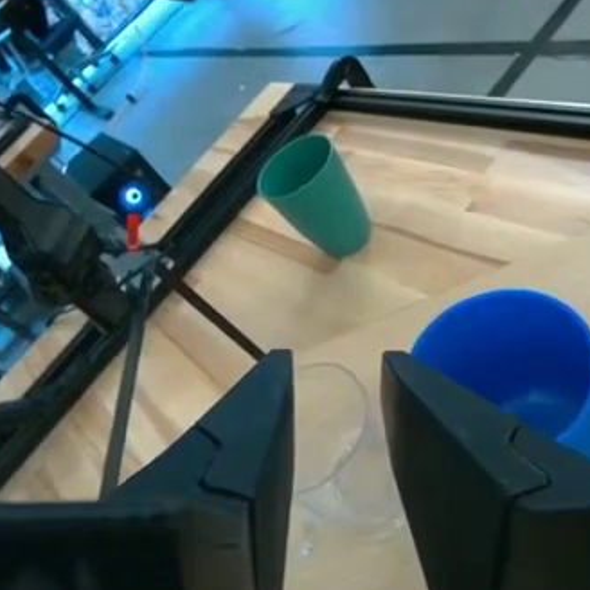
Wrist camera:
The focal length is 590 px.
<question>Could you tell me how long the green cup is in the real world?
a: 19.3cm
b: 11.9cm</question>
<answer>b</answer>
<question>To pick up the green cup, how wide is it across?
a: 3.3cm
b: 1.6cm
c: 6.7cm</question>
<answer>c</answer>
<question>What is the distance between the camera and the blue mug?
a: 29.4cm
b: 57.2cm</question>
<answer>a</answer>
